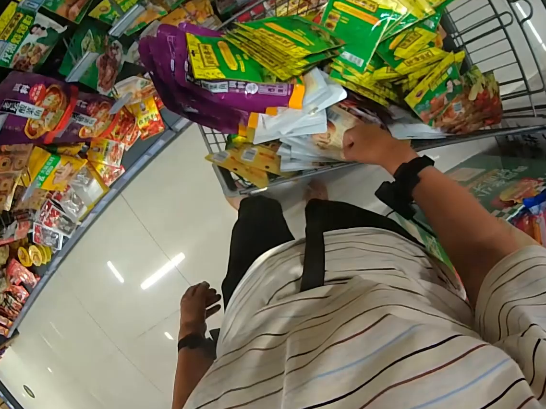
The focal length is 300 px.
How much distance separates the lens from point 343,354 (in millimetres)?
173

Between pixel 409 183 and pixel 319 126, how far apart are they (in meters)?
0.257

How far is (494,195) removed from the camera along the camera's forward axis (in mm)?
710

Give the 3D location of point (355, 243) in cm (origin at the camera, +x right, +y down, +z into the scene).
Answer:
(10.6, 5.0, 36.9)

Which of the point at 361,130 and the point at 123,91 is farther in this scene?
the point at 123,91

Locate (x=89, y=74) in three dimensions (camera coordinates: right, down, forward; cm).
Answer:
(-46.3, -34.0, 59.3)

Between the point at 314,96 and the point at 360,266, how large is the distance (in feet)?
1.287

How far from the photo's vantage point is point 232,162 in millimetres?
594

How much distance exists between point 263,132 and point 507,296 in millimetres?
560

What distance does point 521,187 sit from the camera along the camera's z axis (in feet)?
2.054

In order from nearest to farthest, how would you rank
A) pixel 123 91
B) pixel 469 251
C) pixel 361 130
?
1. pixel 469 251
2. pixel 361 130
3. pixel 123 91

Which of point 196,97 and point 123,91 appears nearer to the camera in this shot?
point 196,97

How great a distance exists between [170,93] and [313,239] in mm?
337

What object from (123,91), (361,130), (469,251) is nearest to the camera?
(469,251)

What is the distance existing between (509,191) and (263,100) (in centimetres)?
72.8

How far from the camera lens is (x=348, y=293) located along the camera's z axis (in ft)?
0.873

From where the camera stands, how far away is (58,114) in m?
0.603

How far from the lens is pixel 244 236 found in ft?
2.781

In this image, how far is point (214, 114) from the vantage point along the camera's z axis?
22.27 inches

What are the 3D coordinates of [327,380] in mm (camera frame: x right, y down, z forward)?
(34, 109, 159)

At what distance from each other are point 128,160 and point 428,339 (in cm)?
130.0

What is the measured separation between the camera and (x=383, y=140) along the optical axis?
0.446m

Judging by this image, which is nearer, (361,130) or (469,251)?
(469,251)
